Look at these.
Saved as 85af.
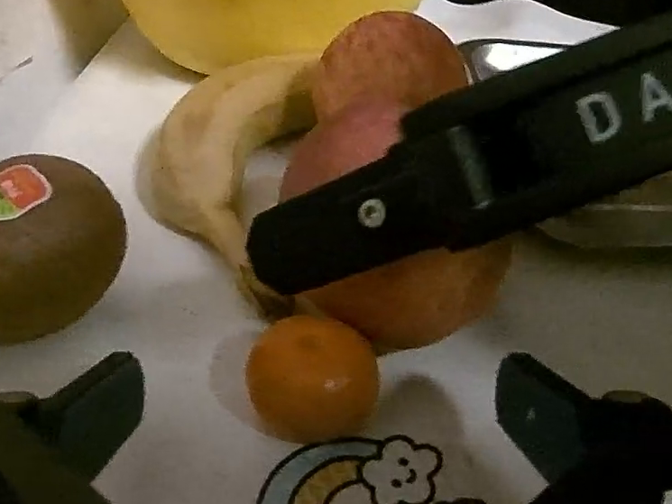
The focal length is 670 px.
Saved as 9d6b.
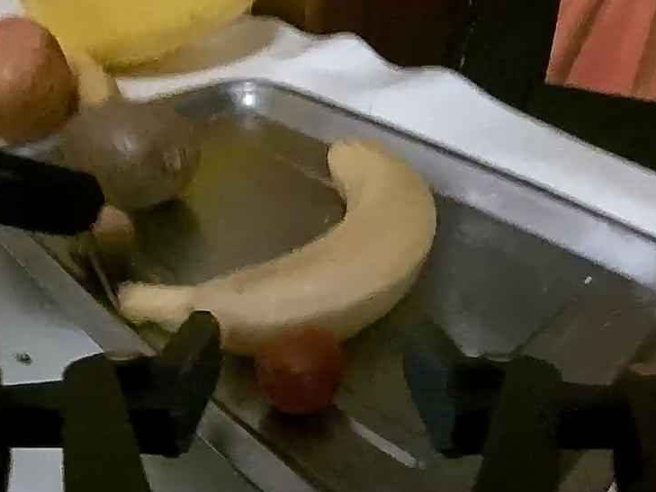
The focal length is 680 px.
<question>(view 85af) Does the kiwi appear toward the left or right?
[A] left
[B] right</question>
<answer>A</answer>
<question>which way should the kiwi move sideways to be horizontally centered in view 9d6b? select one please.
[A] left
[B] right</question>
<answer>B</answer>
